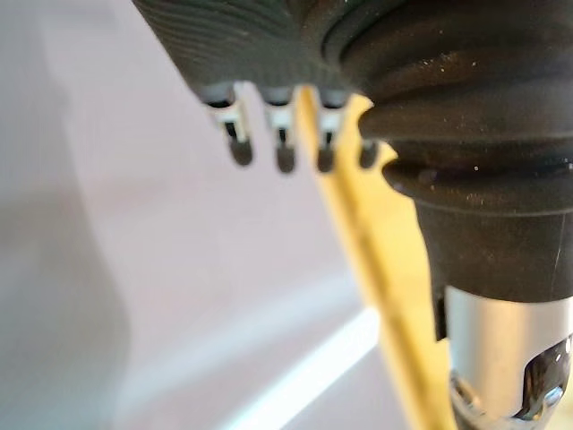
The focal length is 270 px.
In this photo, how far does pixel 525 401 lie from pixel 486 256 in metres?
0.09

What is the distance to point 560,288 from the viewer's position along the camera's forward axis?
0.07m

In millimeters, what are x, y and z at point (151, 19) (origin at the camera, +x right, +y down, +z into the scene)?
(-57, -80, 106)

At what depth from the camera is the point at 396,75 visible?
0.06 meters

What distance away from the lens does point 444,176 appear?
0.220ft

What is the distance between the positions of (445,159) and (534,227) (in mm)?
24

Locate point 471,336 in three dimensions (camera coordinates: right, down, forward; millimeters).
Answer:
(64, 41, 99)

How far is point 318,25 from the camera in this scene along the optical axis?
71 millimetres

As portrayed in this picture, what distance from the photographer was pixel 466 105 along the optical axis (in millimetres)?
54

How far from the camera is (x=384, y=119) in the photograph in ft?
0.22

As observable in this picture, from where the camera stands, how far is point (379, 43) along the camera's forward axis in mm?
63

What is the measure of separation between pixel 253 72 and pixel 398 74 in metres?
0.08

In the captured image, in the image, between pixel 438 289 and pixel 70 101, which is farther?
pixel 70 101

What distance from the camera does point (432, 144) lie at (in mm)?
65

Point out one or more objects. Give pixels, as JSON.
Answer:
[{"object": "grey wall", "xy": [134, 270]}]

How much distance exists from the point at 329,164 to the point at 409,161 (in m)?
0.11

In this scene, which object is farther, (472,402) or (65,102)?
(65,102)

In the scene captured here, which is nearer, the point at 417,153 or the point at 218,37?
the point at 417,153
